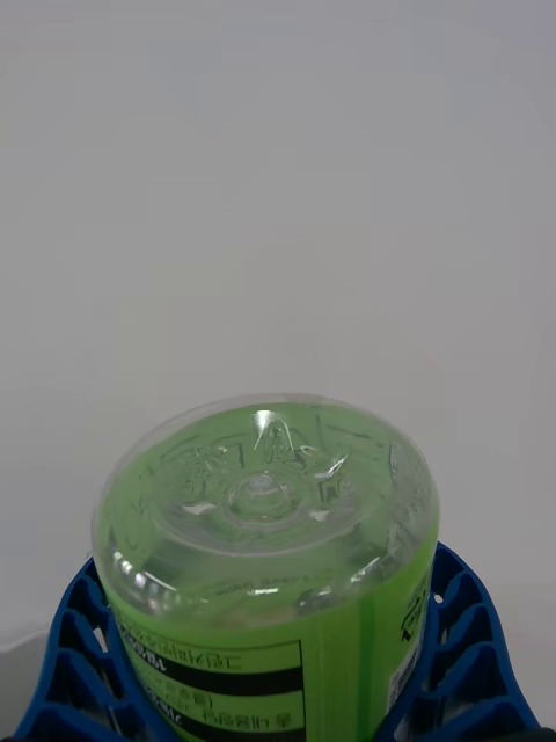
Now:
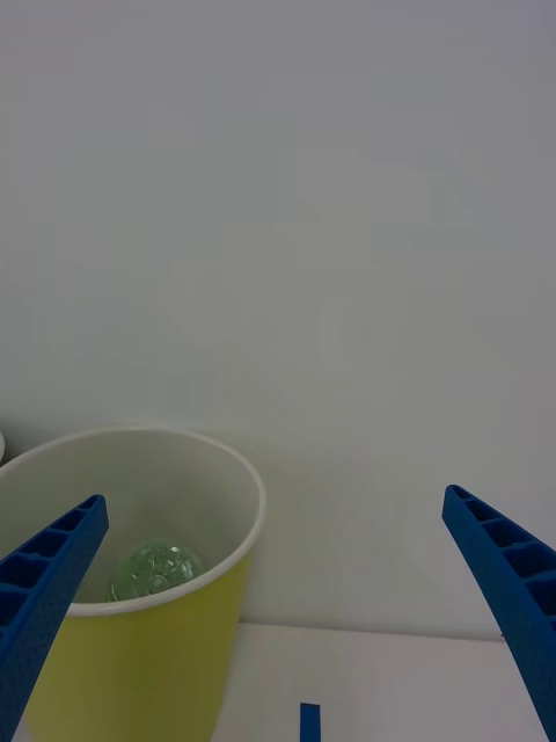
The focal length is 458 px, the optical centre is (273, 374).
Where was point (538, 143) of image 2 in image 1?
out of view
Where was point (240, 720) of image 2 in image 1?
out of view
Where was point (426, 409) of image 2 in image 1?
out of view
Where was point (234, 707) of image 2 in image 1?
out of view
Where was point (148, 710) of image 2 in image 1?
out of view
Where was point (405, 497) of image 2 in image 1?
out of view
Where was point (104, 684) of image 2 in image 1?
out of view
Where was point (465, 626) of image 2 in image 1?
out of view
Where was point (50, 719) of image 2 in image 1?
out of view
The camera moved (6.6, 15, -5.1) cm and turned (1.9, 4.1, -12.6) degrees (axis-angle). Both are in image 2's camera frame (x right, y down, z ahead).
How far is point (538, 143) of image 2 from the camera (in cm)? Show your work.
In image 1: out of view, so can't triangulate
Depth by eye: about 33.5 cm
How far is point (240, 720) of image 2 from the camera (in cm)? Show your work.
In image 1: out of view, so can't triangulate
Depth by eye: about 41.0 cm
